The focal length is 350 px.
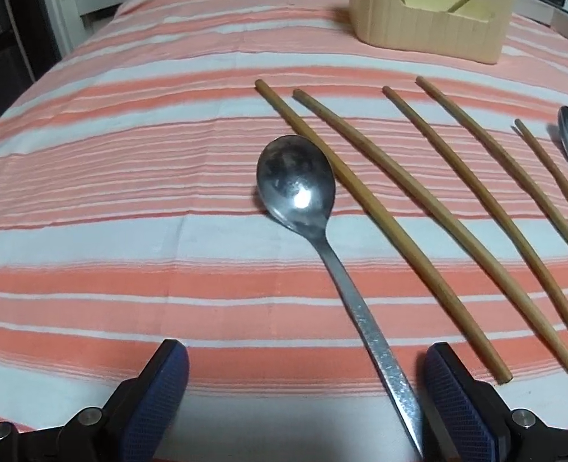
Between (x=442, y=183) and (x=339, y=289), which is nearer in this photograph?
(x=339, y=289)

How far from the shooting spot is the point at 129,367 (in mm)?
113

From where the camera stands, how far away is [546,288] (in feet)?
0.404

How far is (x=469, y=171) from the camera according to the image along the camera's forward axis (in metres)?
0.168

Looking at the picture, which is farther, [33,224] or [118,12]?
[118,12]

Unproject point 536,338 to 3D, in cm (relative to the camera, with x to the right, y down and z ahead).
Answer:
(10.4, 4.3, 10.9)

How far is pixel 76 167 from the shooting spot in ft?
0.634

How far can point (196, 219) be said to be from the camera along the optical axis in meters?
0.157

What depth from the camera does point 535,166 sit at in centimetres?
17.8

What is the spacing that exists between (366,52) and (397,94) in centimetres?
8.3

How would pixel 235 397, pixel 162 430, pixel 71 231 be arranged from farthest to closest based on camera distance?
pixel 71 231 > pixel 235 397 > pixel 162 430

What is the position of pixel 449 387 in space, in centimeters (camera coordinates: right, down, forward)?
(4.8, 4.5, 8.5)

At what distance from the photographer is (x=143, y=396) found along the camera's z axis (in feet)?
0.259

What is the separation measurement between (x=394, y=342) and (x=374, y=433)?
0.034 m

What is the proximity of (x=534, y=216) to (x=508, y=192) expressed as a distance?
21 mm

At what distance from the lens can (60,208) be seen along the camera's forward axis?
170mm

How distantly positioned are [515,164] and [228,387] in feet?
0.642

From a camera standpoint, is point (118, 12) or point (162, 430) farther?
point (118, 12)

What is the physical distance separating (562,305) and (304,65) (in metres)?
0.244

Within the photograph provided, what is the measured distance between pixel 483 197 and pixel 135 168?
19.2cm

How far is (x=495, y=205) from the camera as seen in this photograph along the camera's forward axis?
0.153 metres

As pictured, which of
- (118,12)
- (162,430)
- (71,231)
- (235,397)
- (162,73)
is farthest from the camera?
(118,12)

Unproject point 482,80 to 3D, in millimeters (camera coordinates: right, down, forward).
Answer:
(176, -140, 255)
